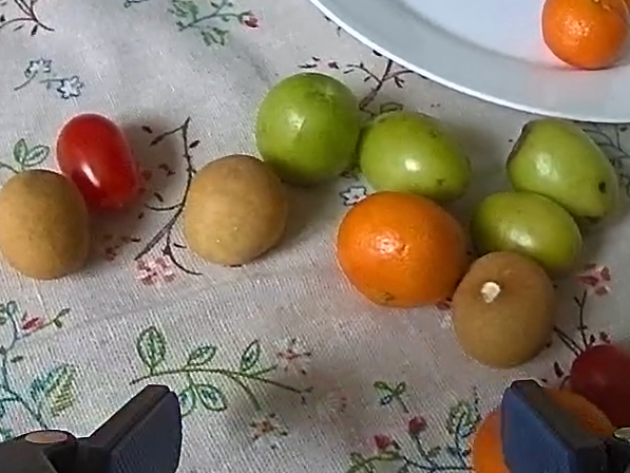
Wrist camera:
**Question:** If the orange at (398, 245) and the red cherry tomato at (93, 154) were packed into a tray keeping their left-to-right order from the photo, which end would the orange at (398, 245) go in, right or left?
**Answer:** Right

**Question:** If the orange at (398, 245) and the red cherry tomato at (93, 154) traded places, would the red cherry tomato at (93, 154) end up to the right or left of the orange at (398, 245)?
**Answer:** Right

